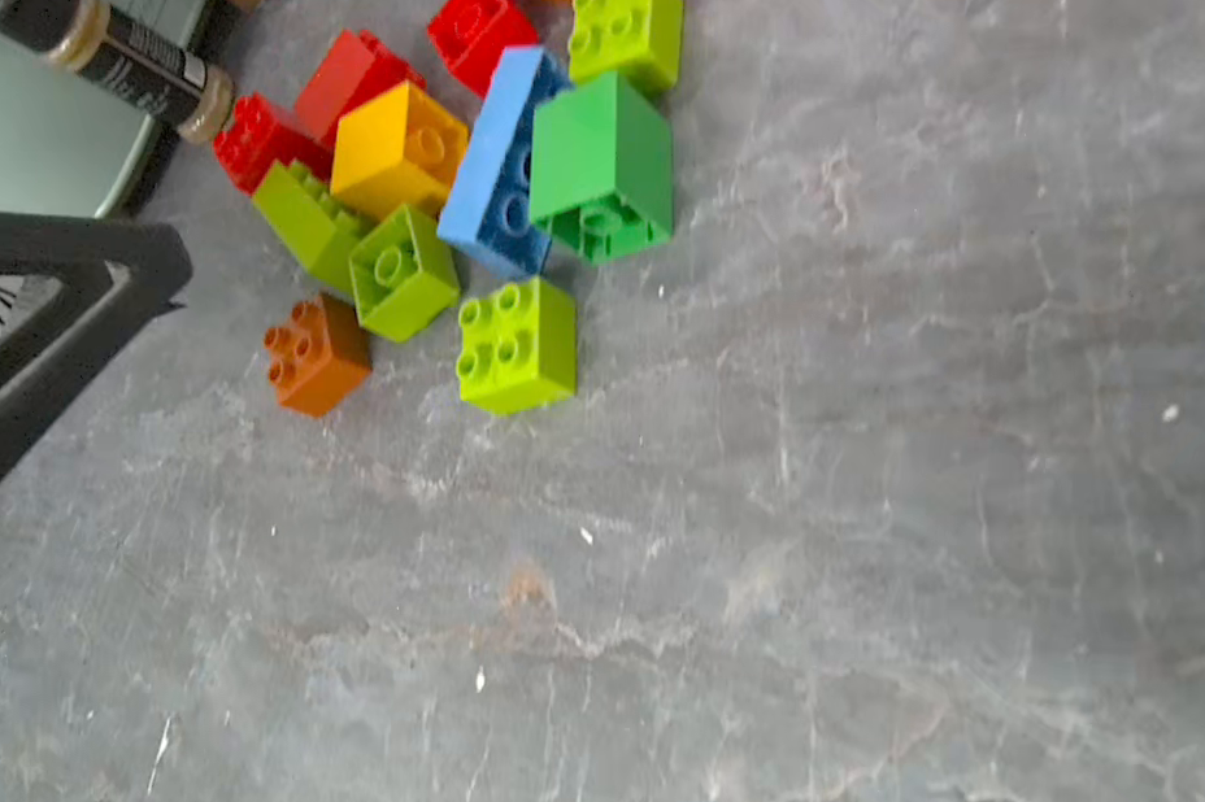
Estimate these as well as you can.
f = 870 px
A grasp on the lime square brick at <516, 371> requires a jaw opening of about 36 mm.
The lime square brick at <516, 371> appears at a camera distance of 263 mm.
